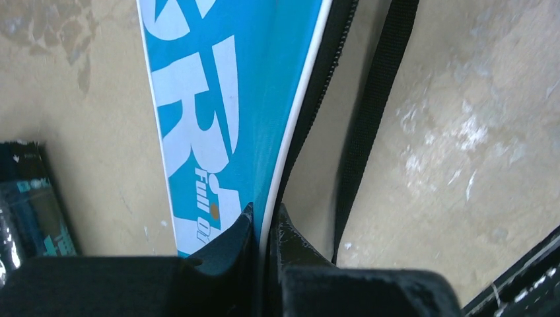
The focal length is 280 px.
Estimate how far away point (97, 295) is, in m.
0.031
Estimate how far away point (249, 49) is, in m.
0.147
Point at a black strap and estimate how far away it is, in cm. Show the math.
Position in the image: (399, 20)
Edge pixels: (352, 123), (376, 131)
Apparent span = √((376 - 352)² + (131 - 123)²) = 25 px
True span ≈ 1.9 cm
Depth = focal length × true span / apparent span = 280 × 1.9 / 25 = 21.3 cm
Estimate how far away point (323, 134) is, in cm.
22.1
